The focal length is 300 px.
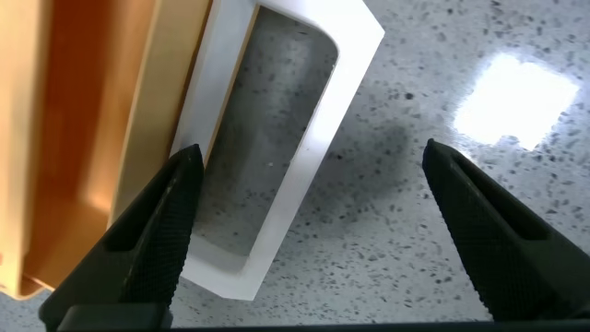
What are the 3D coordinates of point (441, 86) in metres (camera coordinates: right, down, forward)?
(0.071, -0.037, 0.138)

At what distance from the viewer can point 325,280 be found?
18.3 centimetres

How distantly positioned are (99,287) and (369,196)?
130 millimetres

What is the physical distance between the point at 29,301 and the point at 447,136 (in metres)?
0.35

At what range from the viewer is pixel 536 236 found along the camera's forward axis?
0.246ft

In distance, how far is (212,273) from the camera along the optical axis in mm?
158

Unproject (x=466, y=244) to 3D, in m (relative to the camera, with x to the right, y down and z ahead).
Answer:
(0.056, 0.025, 0.094)

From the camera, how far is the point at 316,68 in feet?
0.49

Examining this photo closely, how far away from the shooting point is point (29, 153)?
11.4 cm

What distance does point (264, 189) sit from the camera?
17.4cm

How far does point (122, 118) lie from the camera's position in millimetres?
146

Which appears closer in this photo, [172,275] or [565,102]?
[172,275]

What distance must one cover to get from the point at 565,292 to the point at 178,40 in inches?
5.04

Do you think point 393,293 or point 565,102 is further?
point 393,293

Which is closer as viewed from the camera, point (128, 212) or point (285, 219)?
point (128, 212)

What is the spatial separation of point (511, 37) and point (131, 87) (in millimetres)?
172

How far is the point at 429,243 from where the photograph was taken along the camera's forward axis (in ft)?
0.53

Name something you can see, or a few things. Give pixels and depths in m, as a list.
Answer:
- white loop handle (295,157): 0.130 m
